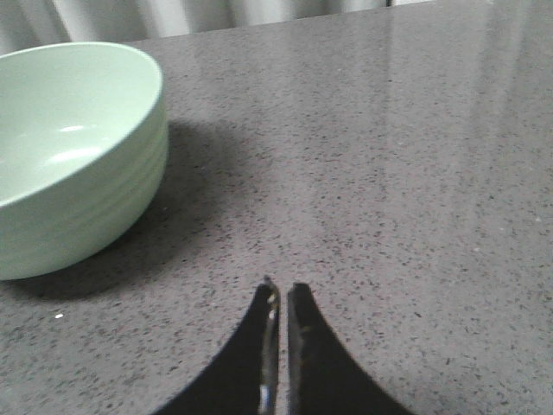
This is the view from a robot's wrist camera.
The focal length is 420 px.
[request] Is the spot at (527, 282) set back farther from the camera than the spot at (423, 192)? (Y/N)
[reply] N
[request] The spot at (280, 366) or the spot at (212, 312): which one is nearer the camera?
[reply] It looks like the spot at (280, 366) is nearer.
[request] I need to know which of the spot at (402, 390) and the spot at (314, 230) is farther from the camera.
[reply] It would be the spot at (314, 230).
[request] i need the depth for the spot at (267, 241)
[reply] Somewhere near 28.4 centimeters.
[request] I'm wondering how far the spot at (527, 282) is from the spot at (314, 230).
[reply] The distance is about 12.7 centimeters.
